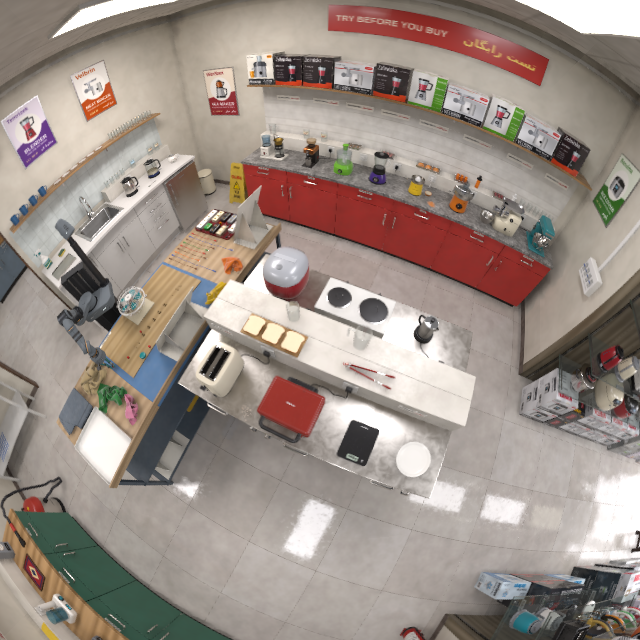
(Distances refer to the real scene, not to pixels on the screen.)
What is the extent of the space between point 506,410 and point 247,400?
8.067ft

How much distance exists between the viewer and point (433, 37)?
1.378m

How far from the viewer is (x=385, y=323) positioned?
167.2 centimetres

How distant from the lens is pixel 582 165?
1.567 meters

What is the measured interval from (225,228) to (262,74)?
1.754 metres

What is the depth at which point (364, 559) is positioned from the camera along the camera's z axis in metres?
1.670

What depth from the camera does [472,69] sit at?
148.9cm

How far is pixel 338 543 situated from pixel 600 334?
2.765m

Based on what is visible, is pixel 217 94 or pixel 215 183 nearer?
pixel 217 94

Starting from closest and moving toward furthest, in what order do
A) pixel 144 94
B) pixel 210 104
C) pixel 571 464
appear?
pixel 571 464
pixel 144 94
pixel 210 104

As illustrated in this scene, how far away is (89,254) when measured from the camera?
7.039 feet

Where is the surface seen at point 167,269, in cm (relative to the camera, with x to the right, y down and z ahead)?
(-122.1, -40.4, 199.7)

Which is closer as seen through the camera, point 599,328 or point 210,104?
point 599,328

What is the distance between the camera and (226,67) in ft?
7.382

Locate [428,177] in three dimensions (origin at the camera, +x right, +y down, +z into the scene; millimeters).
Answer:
(1133, -1487, 2521)

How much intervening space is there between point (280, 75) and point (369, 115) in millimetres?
1006

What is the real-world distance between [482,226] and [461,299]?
92.3cm

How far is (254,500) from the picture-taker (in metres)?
1.921

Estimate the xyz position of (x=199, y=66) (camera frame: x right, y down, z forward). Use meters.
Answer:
(-1.530, -3.218, 2.288)

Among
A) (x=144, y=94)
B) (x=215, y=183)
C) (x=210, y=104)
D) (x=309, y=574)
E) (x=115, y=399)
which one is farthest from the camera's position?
(x=215, y=183)

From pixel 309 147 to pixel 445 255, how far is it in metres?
1.848

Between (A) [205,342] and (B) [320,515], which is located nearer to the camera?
(A) [205,342]

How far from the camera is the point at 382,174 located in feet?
8.108
